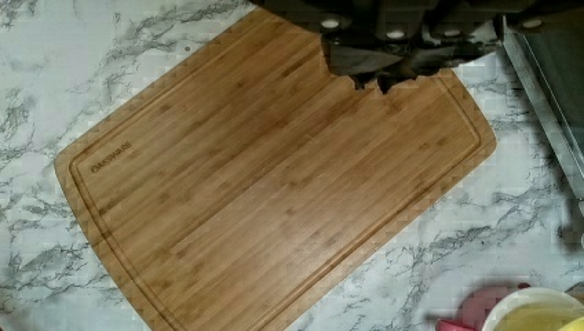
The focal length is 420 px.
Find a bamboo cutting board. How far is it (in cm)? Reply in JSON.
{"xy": [276, 179], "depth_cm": 45.2}
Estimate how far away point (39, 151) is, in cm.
46.8
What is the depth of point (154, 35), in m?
0.502
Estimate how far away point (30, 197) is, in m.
0.456
